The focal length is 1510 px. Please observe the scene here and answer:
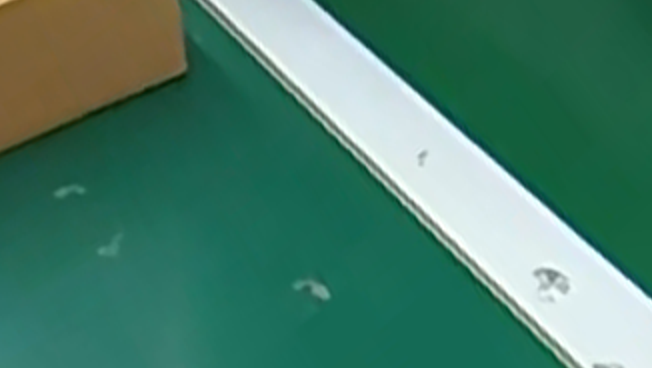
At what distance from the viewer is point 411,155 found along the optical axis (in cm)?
58.5

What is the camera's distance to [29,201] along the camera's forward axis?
1.904ft

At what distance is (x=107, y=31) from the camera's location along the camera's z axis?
592mm

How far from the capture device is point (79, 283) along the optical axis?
0.55m

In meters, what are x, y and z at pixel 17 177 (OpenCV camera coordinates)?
(-0.123, -0.003, 0.594)

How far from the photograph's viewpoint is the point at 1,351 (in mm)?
543

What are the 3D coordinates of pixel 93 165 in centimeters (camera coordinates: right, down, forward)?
(-9.1, -0.7, 58.7)

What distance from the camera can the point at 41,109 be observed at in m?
0.60

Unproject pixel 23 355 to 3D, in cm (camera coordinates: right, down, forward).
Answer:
(-10.9, 6.2, 54.2)

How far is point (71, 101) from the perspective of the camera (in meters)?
0.60

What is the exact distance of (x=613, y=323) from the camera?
53.6 centimetres

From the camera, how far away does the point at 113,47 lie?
0.60 m
